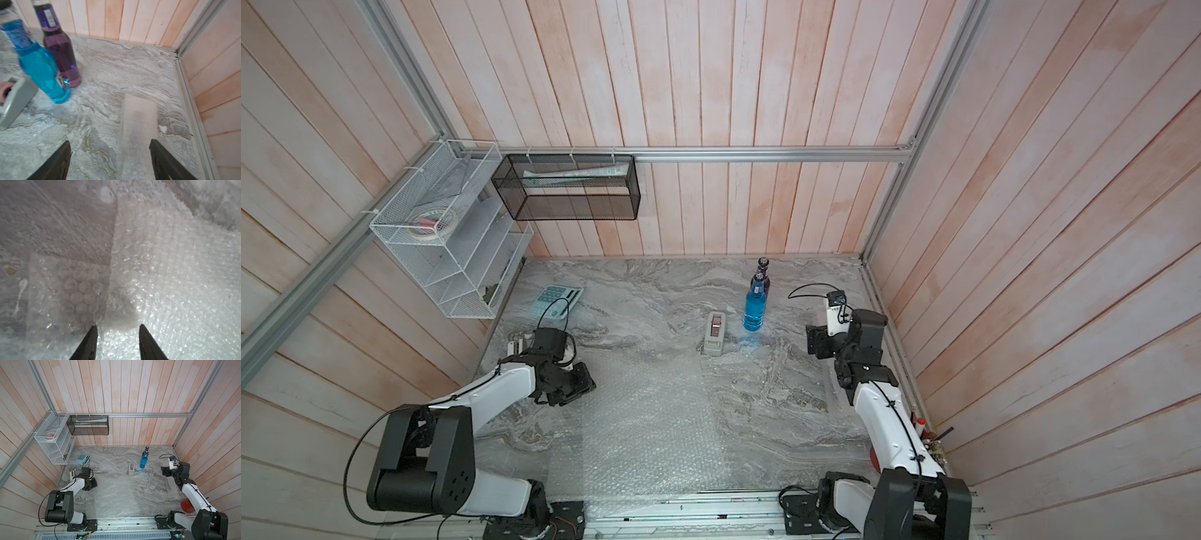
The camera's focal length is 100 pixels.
(1) Suppose you drive the end effector forward by 30 centimeters. Would you still come up short of the grey tape dispenser at 7,101? Answer yes or no.
Solution: no
(2) I need to line up with the grey tape dispenser at 7,101. How far sideways? Measure in centimetres. No need to be exact.
Solution: 24 to the left
